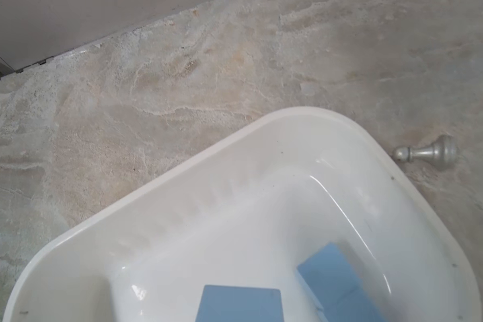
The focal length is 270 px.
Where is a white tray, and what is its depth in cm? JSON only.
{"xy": [299, 184], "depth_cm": 23.5}
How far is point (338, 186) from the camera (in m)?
0.228
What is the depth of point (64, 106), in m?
0.296
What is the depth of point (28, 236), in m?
0.253
